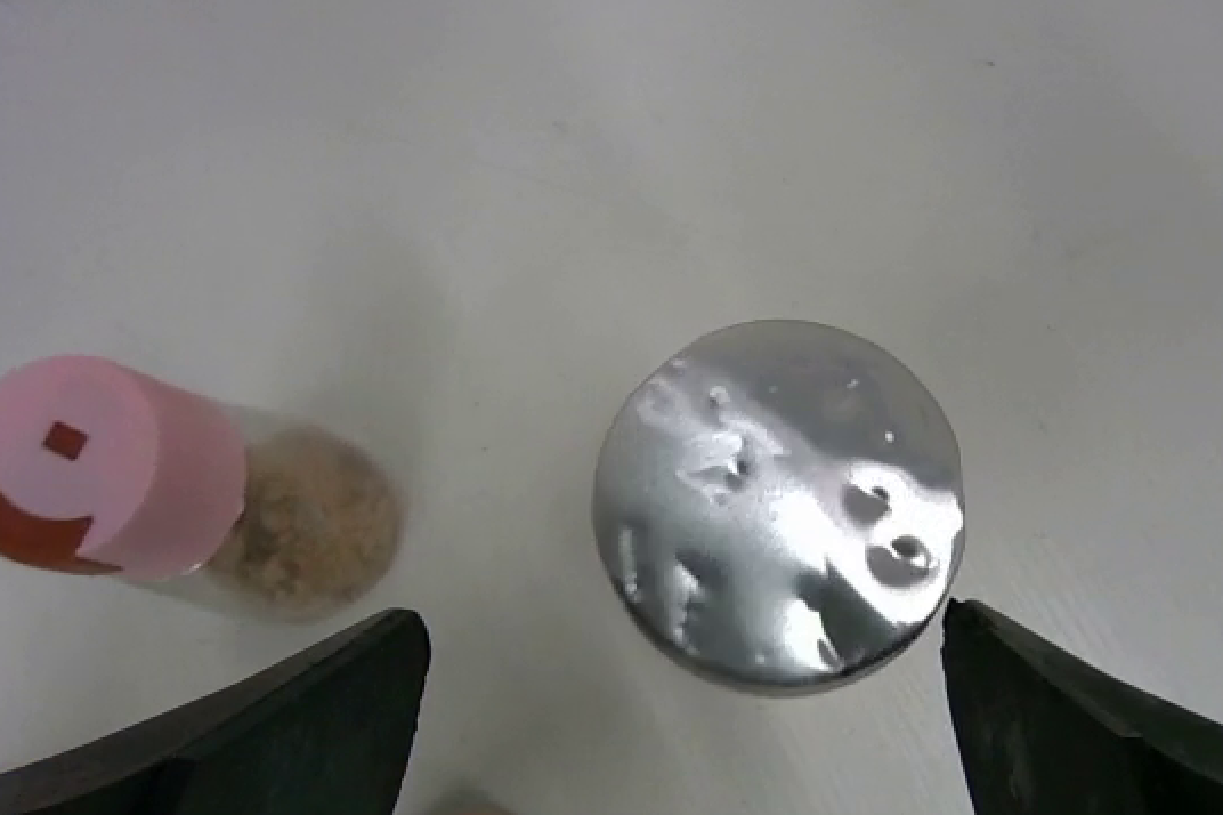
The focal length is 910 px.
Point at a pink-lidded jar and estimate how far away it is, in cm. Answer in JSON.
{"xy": [119, 473], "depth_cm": 18.9}
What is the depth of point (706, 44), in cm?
31.3
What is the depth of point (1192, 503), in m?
0.276
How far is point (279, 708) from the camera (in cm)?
10.0
